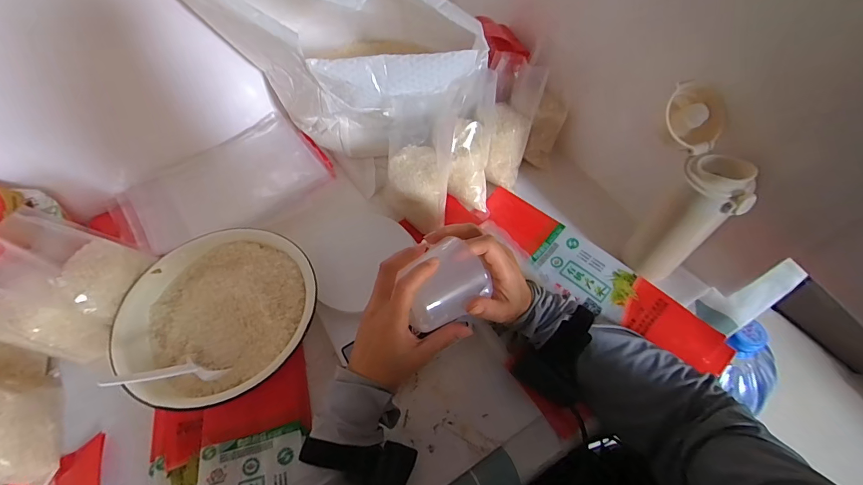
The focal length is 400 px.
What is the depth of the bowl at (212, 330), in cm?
46.3
